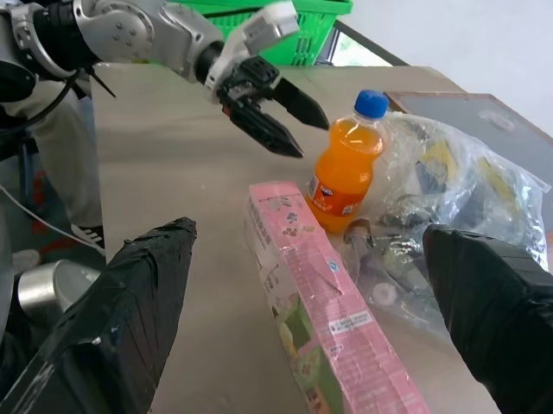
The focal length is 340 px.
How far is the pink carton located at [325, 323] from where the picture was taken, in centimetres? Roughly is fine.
About 23 centimetres.
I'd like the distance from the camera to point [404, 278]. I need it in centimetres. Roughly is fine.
About 29 centimetres.
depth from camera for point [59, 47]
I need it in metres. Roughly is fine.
About 0.31 metres.
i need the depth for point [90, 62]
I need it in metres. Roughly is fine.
About 0.33 metres.
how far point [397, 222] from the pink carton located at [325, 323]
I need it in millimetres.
About 117 millimetres.
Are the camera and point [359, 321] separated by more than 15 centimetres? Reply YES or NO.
YES.
